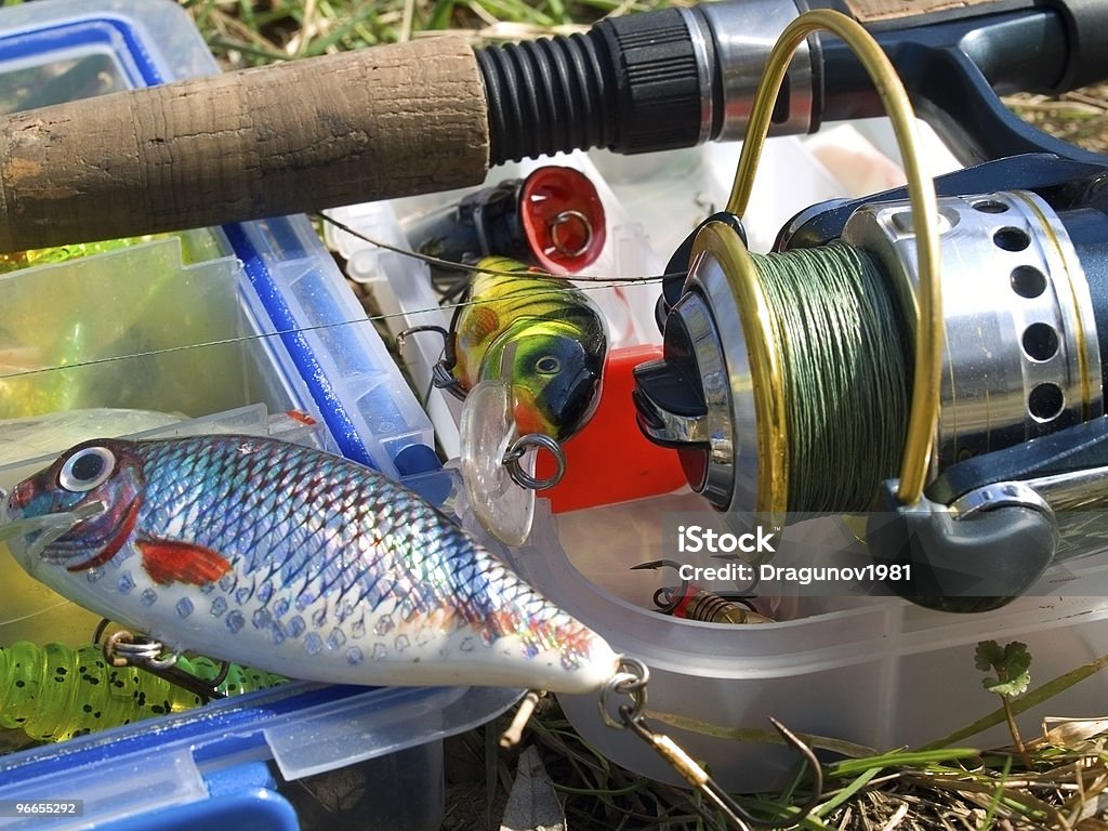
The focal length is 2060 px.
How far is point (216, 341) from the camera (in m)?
0.345
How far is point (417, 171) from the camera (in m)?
0.342
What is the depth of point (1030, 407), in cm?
27.7
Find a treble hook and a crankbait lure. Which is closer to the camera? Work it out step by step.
Treble hook: at (157, 661), depth ≈ 27.5 cm
Crankbait lure: at (527, 346), depth ≈ 31.3 cm
Depths: 27.5 < 31.3
Answer: treble hook
